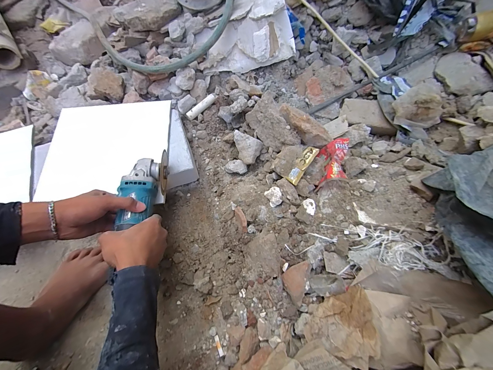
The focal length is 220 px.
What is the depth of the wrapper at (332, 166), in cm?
44.9
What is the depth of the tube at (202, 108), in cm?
60.8
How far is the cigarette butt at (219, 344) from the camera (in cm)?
44.2
